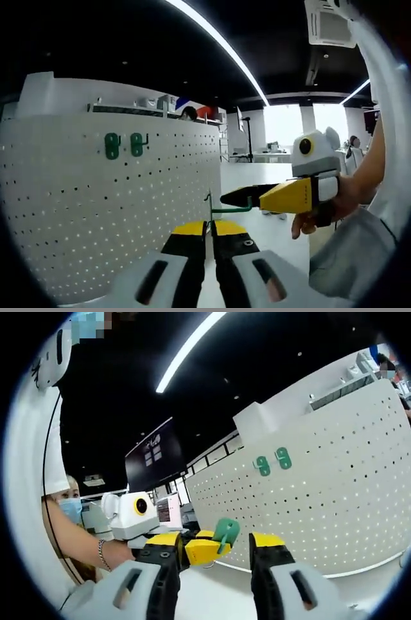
1. How far into the scene is the white tabletop seen at (263, 225), counting from the camera?
A) 0.716 metres
B) 0.438 metres
B)
2. Is the spot at (114, 210) further away from the camera than the spot at (252, 127)?
A) No
B) Yes
A)
3. the depth at the spot at (209, 137)?
A) 0.903 metres
B) 0.445 metres
C) 0.219 metres
D) 1.832 metres
B)
4. I need to know: is the white pegboard seen at (96, 212) over 0.1 metres from the camera?
A) Yes
B) No
A)
5. Which object, the spot at (116, 163) or the spot at (101, 82), has more distance to the camera?
A) the spot at (116, 163)
B) the spot at (101, 82)
B)
